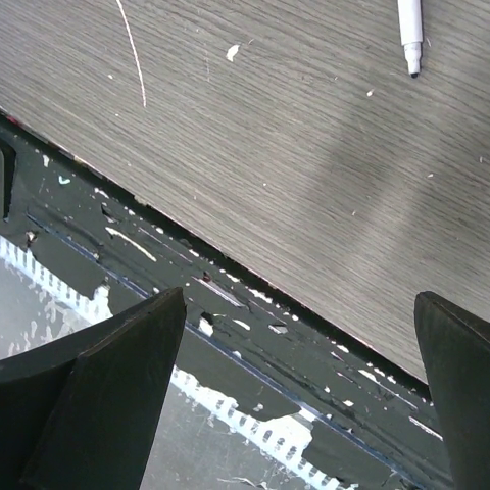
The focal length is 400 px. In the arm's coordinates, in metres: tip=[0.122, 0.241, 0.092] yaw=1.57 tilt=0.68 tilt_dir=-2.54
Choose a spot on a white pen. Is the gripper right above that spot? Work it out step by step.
White pen: pixel (409, 25)
Spot straight below the gripper: (362, 237)
Gap right in the picture ≈ 0.019 m
Gap up in the picture ≈ 0.101 m
Picture right, in the arm's axes = (cos(yaw), sin(yaw)) = (cos(1.57), sin(1.57)) = (0.001, 1.000)
Picture up, in the arm's axes = (-sin(yaw), cos(yaw)) = (-1.000, 0.001)
Move = gap right × picture right + gap up × picture up = 0.019 × (0.001, 1.000) + 0.101 × (-1.000, 0.001) = (-0.101, 0.019) m
Goal = tip + move = (0.122, 0.241) + (-0.101, 0.019) = (0.021, 0.260) m
Distance to move = √((-0.101)² + 0.019²) = 0.103 m
Lined up (within 0.02 m)? 0.103 ≥ 0.02, so no
